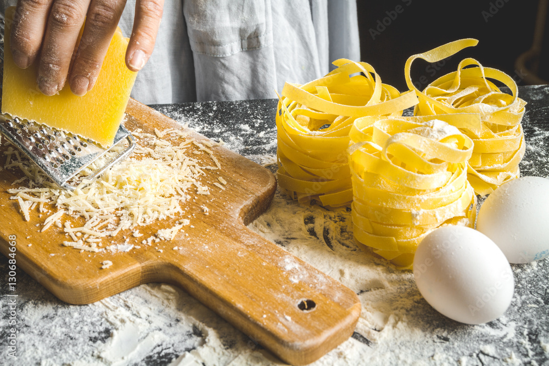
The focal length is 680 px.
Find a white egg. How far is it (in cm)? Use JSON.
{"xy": [464, 275], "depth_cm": 33.7}
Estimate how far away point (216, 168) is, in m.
0.46
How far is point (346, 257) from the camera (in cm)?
40.0
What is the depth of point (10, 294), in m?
0.37
